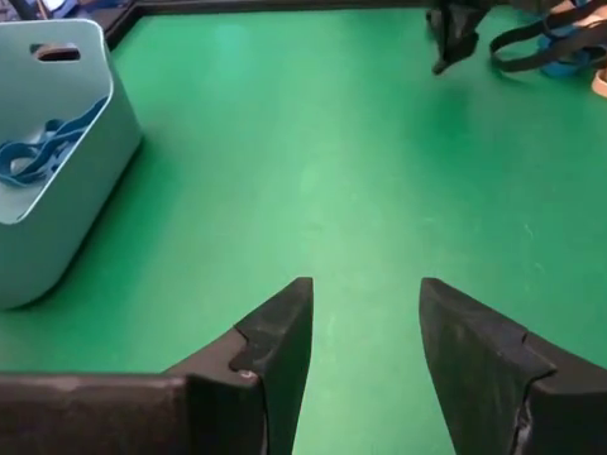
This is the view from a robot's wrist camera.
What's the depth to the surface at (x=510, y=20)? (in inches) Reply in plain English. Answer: Relative to the camera, the surface at (x=510, y=20) sits at a depth of 19.4in.
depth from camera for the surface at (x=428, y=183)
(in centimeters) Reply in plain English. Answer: The surface at (x=428, y=183) lies at roughly 36.4cm from the camera.
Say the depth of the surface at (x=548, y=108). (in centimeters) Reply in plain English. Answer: Looking through the camera, the surface at (x=548, y=108) is about 39.5cm away.
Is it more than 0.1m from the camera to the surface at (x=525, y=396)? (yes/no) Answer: No
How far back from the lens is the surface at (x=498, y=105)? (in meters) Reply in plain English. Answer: The surface at (x=498, y=105) sits 0.410m from the camera.
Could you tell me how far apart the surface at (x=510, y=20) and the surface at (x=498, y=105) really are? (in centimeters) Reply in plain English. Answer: The surface at (x=510, y=20) and the surface at (x=498, y=105) sit about 16.6cm from each other.
